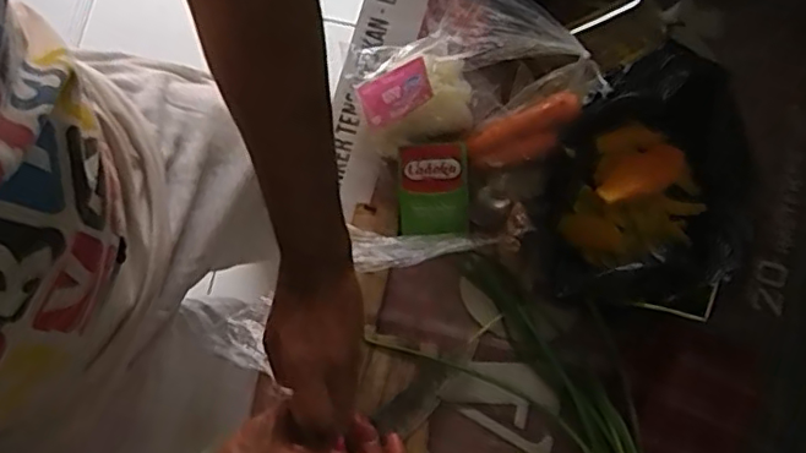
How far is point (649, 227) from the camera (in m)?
0.59
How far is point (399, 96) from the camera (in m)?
0.65
